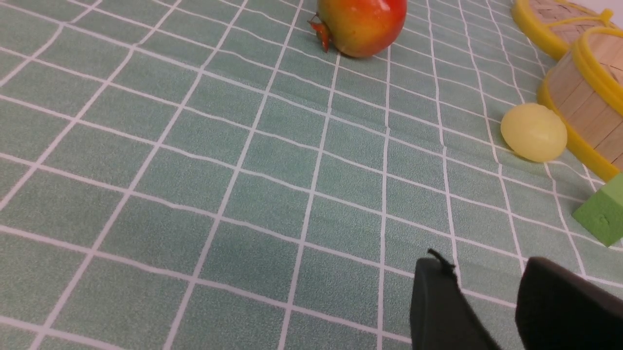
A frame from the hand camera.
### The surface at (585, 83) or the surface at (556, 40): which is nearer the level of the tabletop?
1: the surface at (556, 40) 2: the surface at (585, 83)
1

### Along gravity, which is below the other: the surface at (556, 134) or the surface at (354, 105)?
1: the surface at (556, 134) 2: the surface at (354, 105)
2

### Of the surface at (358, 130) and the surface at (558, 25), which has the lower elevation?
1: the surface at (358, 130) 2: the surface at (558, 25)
1

